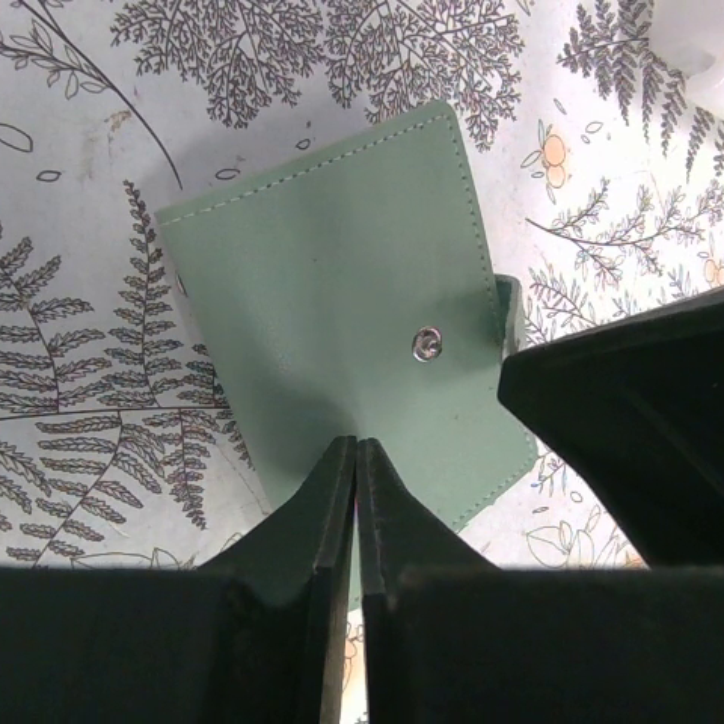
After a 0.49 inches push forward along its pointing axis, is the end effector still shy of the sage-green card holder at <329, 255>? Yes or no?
Yes
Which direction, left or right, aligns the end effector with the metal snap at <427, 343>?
Right
